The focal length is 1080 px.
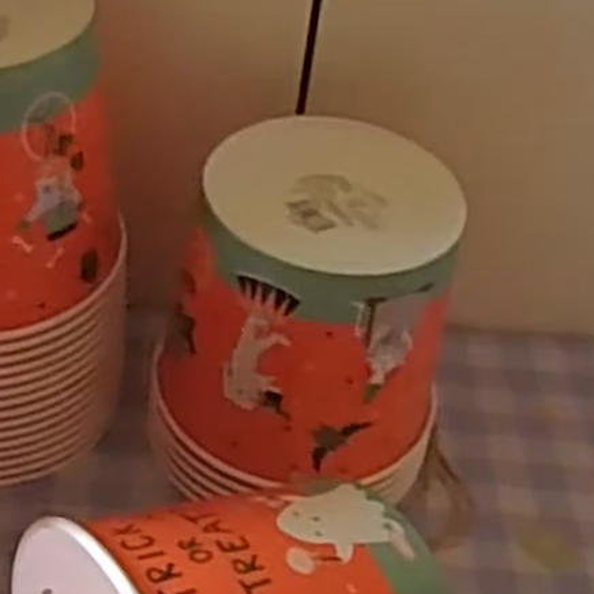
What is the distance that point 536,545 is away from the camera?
24.24 inches

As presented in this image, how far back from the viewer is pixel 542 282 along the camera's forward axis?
911 mm

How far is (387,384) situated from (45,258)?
182 millimetres

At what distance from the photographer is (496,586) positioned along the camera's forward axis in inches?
23.06

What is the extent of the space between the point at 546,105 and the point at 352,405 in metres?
0.445

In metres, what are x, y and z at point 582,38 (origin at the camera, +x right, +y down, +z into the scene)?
(0.215, -0.194, 0.886)

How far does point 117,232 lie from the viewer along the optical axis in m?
0.582

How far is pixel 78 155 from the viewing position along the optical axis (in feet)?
1.679

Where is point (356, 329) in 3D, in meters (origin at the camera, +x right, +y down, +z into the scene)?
(0.027, 0.016, 0.517)

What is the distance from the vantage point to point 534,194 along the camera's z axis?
0.915 m

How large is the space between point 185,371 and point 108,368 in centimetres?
6.9

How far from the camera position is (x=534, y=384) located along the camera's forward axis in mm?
716

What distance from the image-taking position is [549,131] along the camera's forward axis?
904mm

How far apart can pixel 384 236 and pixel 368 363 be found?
6.1 centimetres

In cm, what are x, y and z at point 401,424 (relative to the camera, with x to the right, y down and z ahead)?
(5.5, 6.8, 57.9)

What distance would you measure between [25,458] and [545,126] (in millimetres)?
519

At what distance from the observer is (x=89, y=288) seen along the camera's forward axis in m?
0.552
